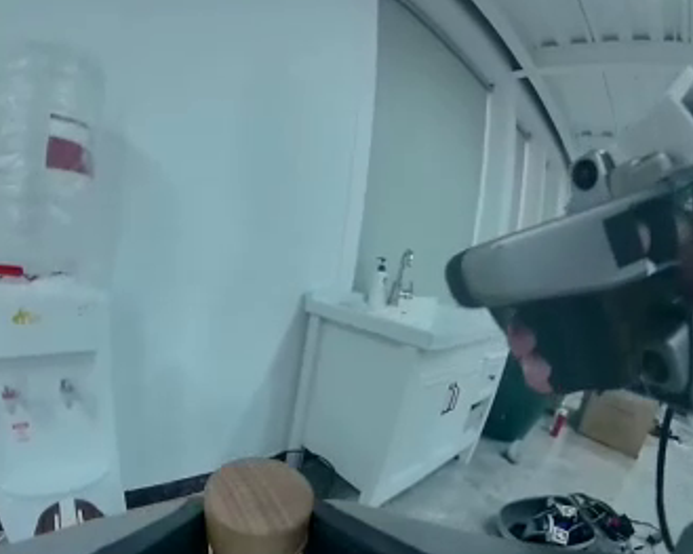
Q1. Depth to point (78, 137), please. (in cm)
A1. 46.3 centimeters

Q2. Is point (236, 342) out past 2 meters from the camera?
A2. no

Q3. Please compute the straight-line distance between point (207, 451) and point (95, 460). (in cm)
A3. 58.0 centimeters

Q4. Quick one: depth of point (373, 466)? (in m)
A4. 0.986 meters

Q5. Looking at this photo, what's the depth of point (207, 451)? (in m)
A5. 0.971 meters

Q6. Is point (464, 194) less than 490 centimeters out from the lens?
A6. yes

